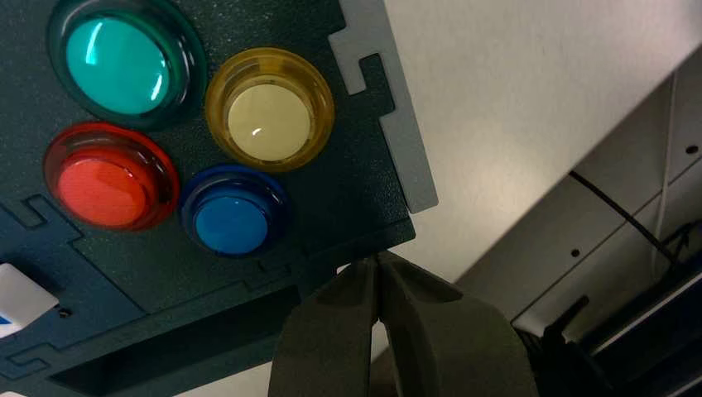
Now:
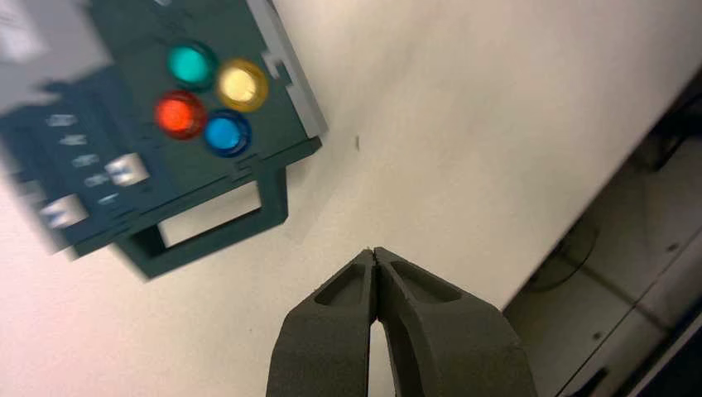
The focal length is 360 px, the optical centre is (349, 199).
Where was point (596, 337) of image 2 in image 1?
[575, 252]
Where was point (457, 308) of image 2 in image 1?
on the gripper
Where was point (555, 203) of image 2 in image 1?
[604, 94]
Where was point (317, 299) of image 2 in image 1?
on the gripper
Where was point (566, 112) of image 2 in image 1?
out of view
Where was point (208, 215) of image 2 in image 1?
out of view
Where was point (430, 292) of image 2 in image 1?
on the gripper
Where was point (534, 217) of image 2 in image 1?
[566, 119]
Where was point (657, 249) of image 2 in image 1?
[674, 148]
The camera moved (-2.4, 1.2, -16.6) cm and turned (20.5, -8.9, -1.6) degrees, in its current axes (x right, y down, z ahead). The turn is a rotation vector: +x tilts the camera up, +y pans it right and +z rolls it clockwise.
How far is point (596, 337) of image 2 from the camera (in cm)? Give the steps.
Match in image 1: (575, 252)
Lens distortion: small
Corrected for the turn = (575, 252) rotated by (-20.5, 8.9, 1.6) degrees = (701, 426)
Parallax in x = 701 - 596 = 105 px
Pixels from centre = 701 - 349 = 352 px
Depth = (focal length × move right - pixels from centre × move ahead) / parallax = (360 × (-2.4) - 352 × (-16.6)) / 105 = (-864 - (-5843.2)) / 105 = 4979.2 / 105 = 47.4 cm
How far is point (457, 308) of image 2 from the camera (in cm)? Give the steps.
Match in image 1: it moves with the camera, so can't triangulate
Estimated depth ≈ 8.4 cm
